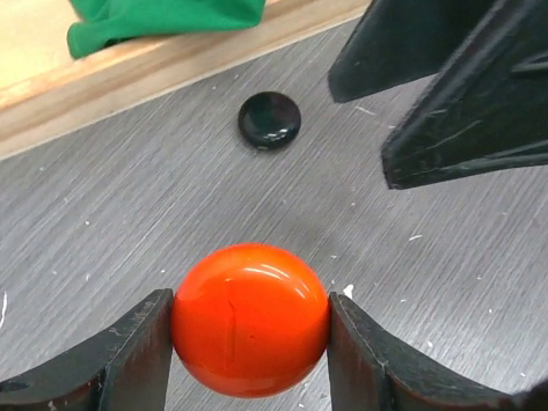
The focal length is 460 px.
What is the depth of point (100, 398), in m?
0.077
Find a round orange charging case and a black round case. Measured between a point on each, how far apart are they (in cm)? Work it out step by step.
Round orange charging case: pixel (249, 317), depth ≈ 13.0 cm
Black round case: pixel (269, 118), depth ≈ 34.2 cm
Difference across the image ≈ 12.0 cm
Depth difference = 34.2 - 13.0 = 21.2 cm
Total distance = sqrt(difference across the image^2 + depth difference^2) = sqrt(12.0^2 + 21.2^2) = 24.4 cm
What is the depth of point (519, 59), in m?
0.097
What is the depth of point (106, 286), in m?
0.317
